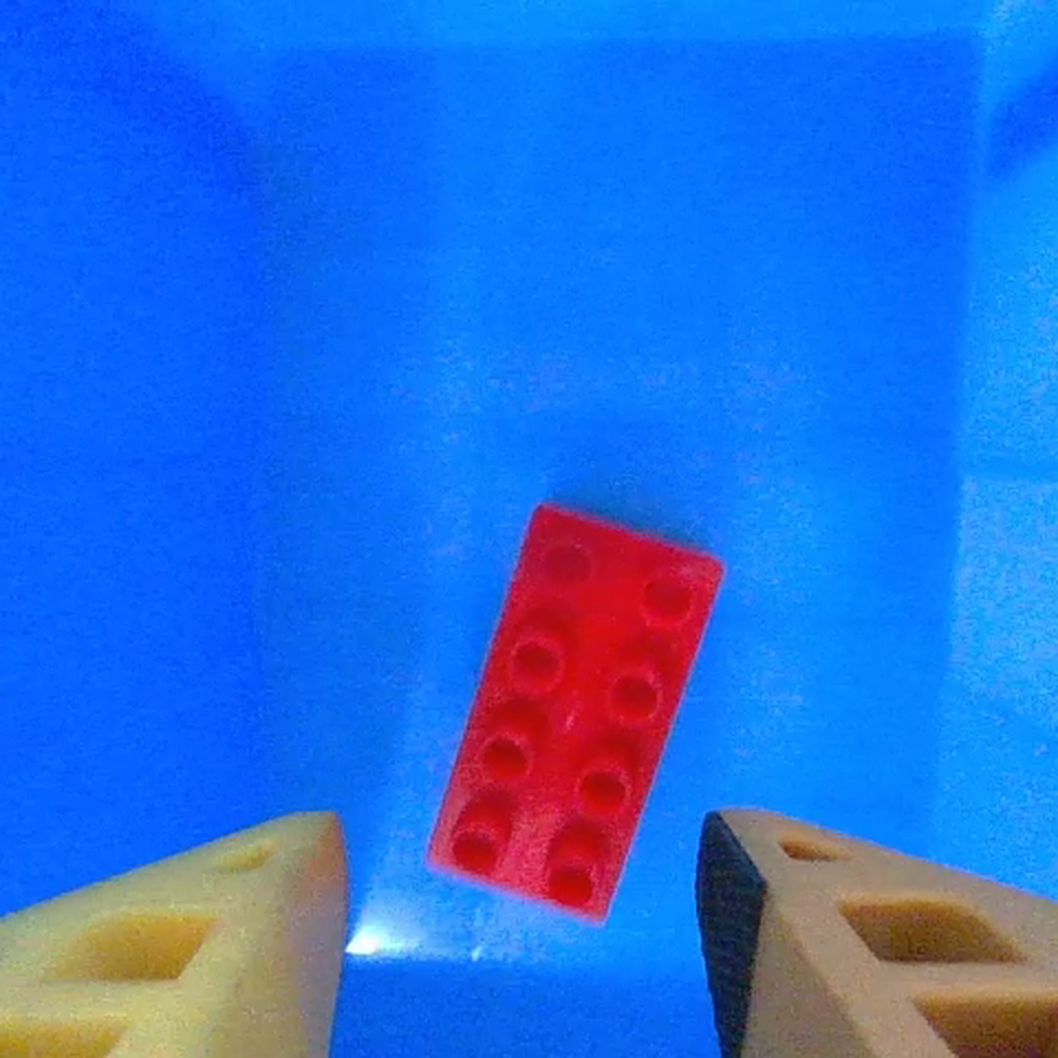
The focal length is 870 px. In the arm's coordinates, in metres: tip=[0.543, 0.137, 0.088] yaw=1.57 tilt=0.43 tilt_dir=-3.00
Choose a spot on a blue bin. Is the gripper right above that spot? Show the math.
Blue bin: pixel (228, 318)
Going straight down, the gripper lands at: (542, 735)
Offset right in the picture ~ -0.050 m
Offset up in the picture ~ 0.069 m
Picture right, in the arm's axes = (cos(yaw), sin(yaw)) = (cos(1.57), sin(1.57)) = (0.001, 1.000)
Picture up, in the arm's axes = (-sin(yaw), cos(yaw)) = (-1.000, 0.001)
Move = offset right * picture right + offset up * picture up = -0.050 * (0.001, 1.000) + 0.069 * (-1.000, 0.001) = (-0.069, -0.050) m
Goal = tip + move = (0.543, 0.137) + (-0.069, -0.050) = (0.474, 0.087) m
Length of the move = sqrt((-0.069)**2 + (-0.050)**2) = 0.085 m
Lined up (within 0.02 m)? 0.085 >= 0.02, so no
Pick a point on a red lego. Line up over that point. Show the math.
Red lego: pixel (605, 611)
Going straight down, the gripper lands at: (542, 735)
Offset right in the picture ~ 0.011 m
Offset up in the picture ~ 0.021 m
Picture right, in the arm's axes = (cos(yaw), sin(yaw)) = (cos(1.57), sin(1.57)) = (0.001, 1.000)
Picture up, in the arm's axes = (-sin(yaw), cos(yaw)) = (-1.000, 0.001)
Move = offset right * picture right + offset up * picture up = 0.011 * (0.001, 1.000) + 0.021 * (-1.000, 0.001) = (-0.021, 0.011) m
Goal = tip + move = (0.543, 0.137) + (-0.021, 0.011) = (0.522, 0.148) m
Length of the move = sqrt((-0.021)**2 + 0.011**2) = 0.024 m
Lined up already (within 0.02 m)? 0.024 >= 0.02, so no
